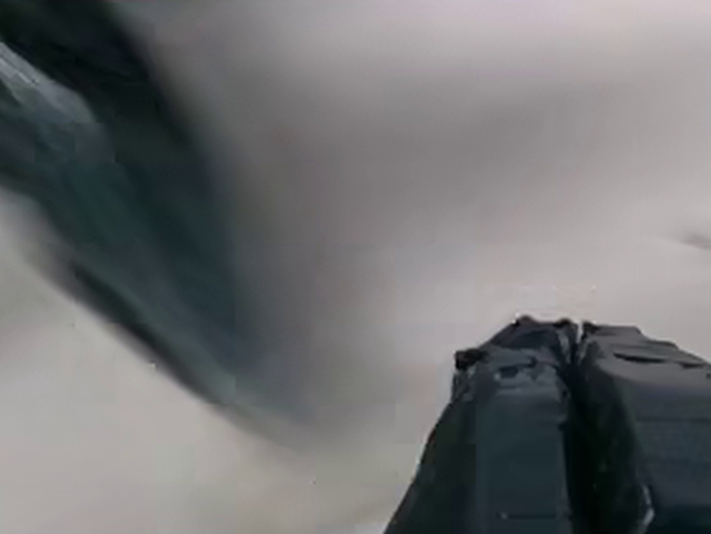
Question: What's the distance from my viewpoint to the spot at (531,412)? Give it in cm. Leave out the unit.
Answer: 7.4

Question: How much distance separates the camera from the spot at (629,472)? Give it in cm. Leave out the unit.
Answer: 6.6

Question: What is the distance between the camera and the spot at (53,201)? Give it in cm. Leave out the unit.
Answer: 16.2

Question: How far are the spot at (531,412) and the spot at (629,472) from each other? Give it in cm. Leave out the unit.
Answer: 1.0

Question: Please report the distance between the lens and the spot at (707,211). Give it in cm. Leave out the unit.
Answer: 19.3

